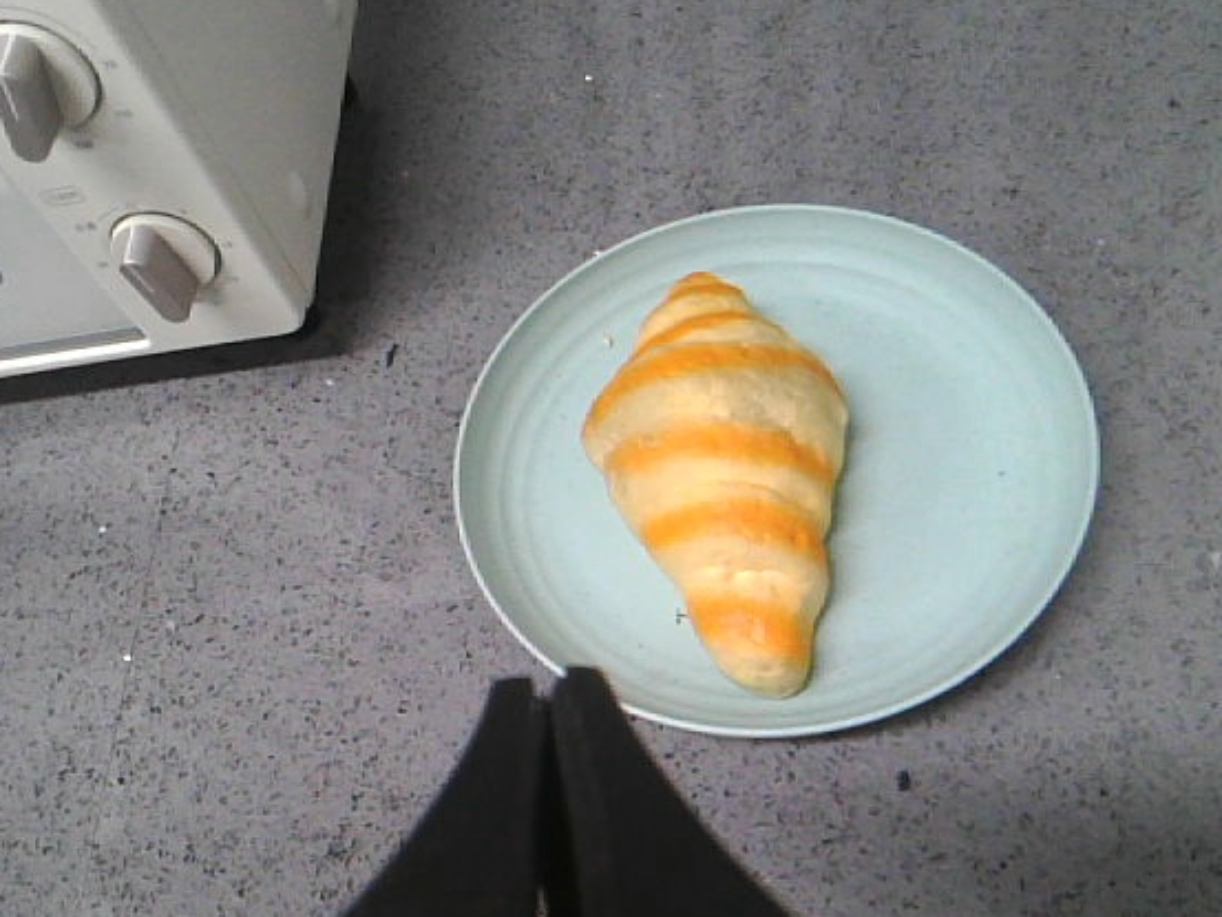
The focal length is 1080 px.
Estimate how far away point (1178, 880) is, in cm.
27.8
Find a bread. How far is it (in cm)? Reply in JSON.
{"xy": [714, 434], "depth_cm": 32.6}
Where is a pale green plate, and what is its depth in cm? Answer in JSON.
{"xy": [964, 500], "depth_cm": 34.3}
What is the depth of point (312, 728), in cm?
35.5
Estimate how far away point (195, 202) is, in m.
0.359
